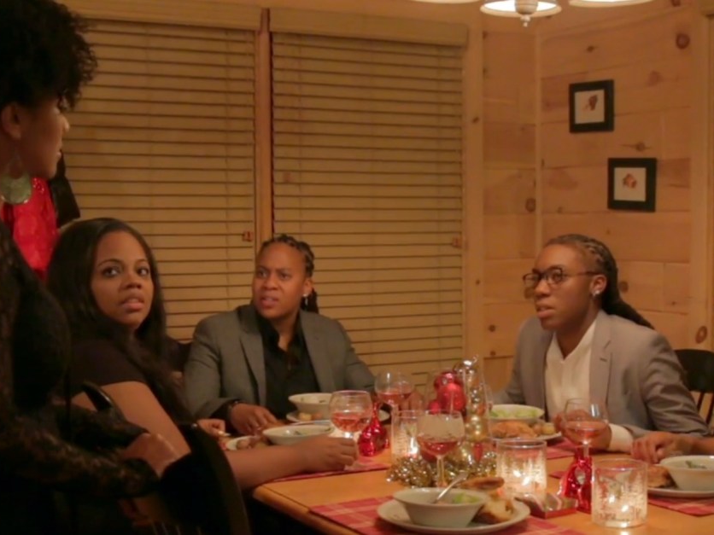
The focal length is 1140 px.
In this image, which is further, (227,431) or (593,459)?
(227,431)

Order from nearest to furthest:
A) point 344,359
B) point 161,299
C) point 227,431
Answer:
1. point 161,299
2. point 227,431
3. point 344,359

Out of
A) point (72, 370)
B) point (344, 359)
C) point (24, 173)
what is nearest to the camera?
point (24, 173)

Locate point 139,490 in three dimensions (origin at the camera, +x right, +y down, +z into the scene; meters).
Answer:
(-0.33, 0.33, 1.72)

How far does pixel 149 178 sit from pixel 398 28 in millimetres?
1165

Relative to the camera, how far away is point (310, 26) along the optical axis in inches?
171

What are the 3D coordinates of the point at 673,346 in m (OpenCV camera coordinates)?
(1.21, 0.30, 4.33)

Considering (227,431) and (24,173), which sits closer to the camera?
(24,173)

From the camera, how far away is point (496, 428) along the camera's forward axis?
8.88ft

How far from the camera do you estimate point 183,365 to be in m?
3.94

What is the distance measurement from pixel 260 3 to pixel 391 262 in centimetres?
114

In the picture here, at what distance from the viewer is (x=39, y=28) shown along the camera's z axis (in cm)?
166

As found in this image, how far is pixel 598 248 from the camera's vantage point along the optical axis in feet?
10.5

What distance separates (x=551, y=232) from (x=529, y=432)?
2298 millimetres

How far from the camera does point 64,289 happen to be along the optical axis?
8.01 ft

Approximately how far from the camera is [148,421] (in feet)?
7.44

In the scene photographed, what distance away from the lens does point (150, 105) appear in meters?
4.16

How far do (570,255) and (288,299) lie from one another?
0.98 meters

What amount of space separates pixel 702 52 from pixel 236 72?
5.65ft

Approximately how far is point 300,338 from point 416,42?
4.80 feet

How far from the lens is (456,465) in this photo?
2.43m

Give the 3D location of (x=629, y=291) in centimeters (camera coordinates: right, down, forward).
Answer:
(109, 10, 454)
